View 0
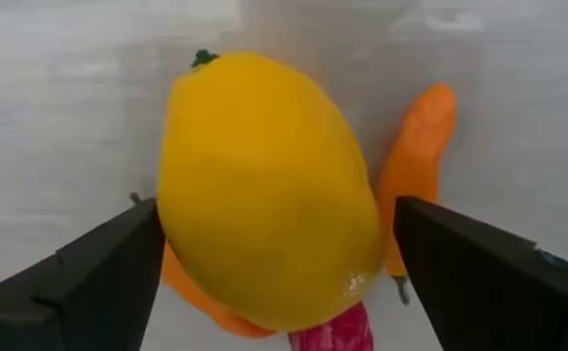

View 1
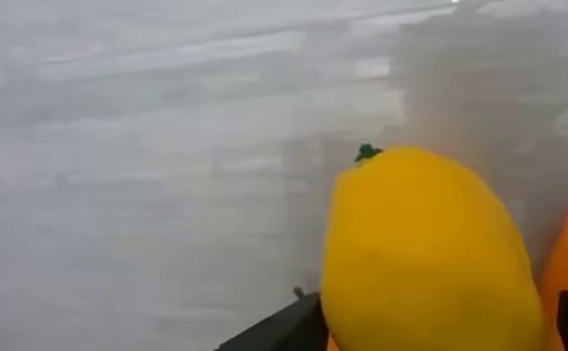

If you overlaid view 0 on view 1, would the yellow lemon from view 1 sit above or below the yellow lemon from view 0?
below
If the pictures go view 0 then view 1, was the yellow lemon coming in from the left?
yes
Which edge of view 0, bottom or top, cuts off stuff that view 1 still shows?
top
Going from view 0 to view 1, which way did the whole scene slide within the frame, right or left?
right
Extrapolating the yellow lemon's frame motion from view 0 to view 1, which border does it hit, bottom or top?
bottom
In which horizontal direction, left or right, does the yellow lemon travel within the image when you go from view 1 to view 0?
left
